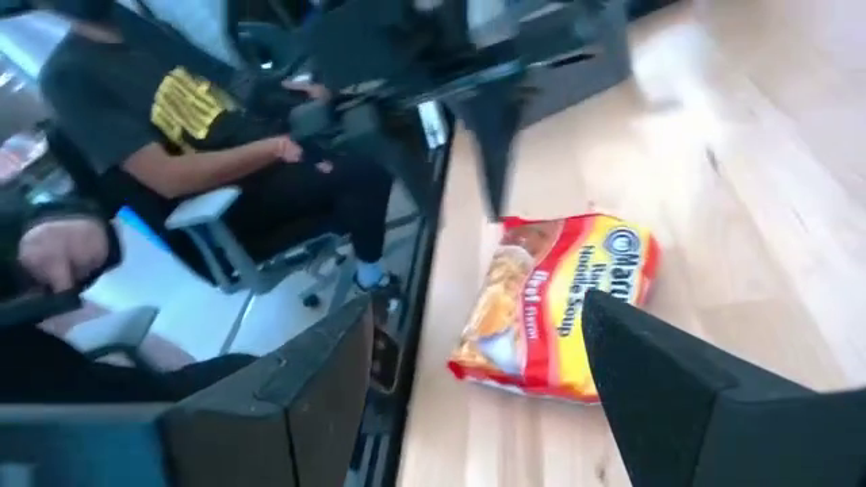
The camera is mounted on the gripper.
[request] Is the packet at (x=560, y=257) less than 8.2 cm from the gripper's fingertips? Answer yes or no.
[reply] no
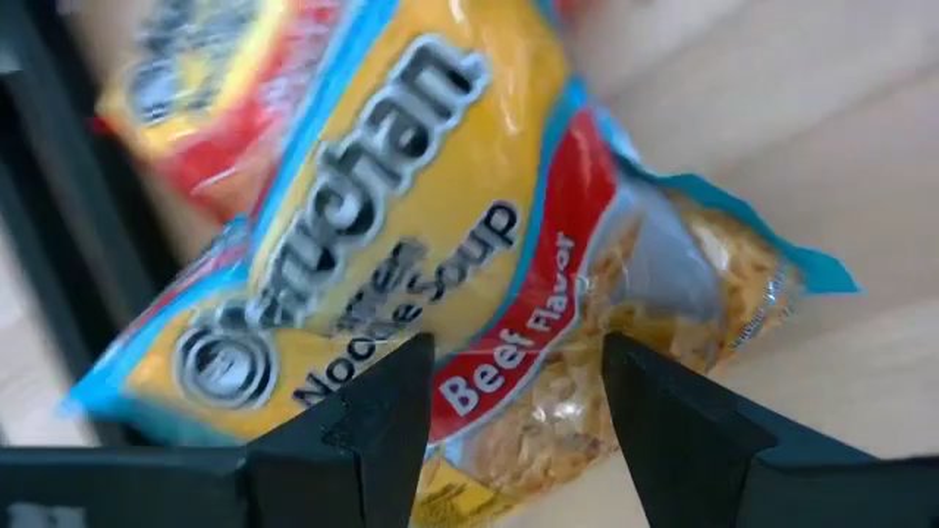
[request] Is the blue-bordered yellow beef-flavour packet at (x=455, y=220) less than 5 cm from the gripper's fingertips? Answer yes or no.
[reply] yes
